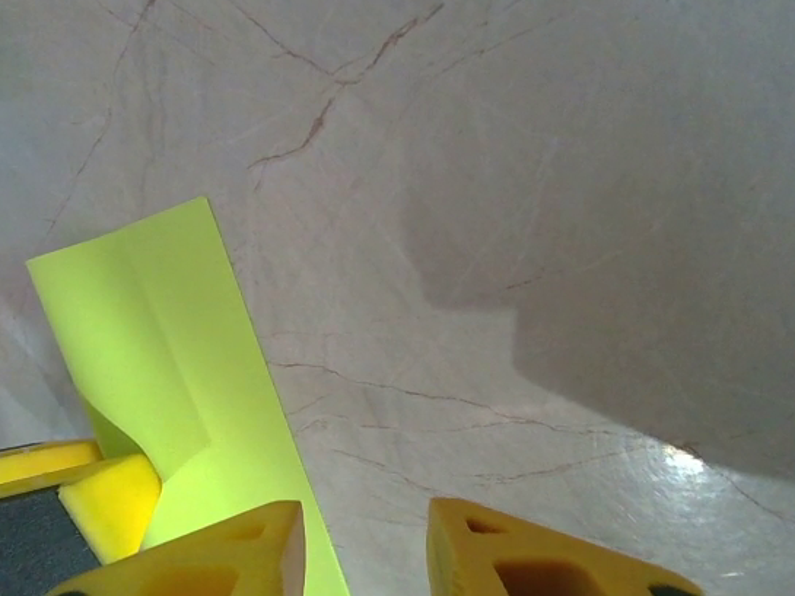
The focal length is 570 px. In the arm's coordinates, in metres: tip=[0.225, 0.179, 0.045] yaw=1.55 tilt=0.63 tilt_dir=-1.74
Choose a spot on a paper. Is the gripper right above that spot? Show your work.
Paper: pixel (143, 314)
Where the gripper would land: (465, 430)
Offset right in the image ≈ -0.111 m
Offset up in the image ≈ 0.003 m
Image right, in the arm's axes = (cos(yaw), sin(yaw)) = (cos(1.55), sin(1.55)) = (0.021, 1.000)
Image up, in the arm's axes = (-sin(yaw), cos(yaw)) = (-1.000, 0.021)
Move = offset right × image right + offset up × image up = -0.111 × (0.021, 1.000) + 0.003 × (-1.000, 0.021) = (-0.005, -0.111) m
New position = tip + move = (0.225, 0.179) + (-0.005, -0.111) = (0.220, 0.068) m
Length of the move = √((-0.005)² + (-0.111)²) = 0.111 m
Lined up (within 0.02 m)? 0.111 ≥ 0.02, so no
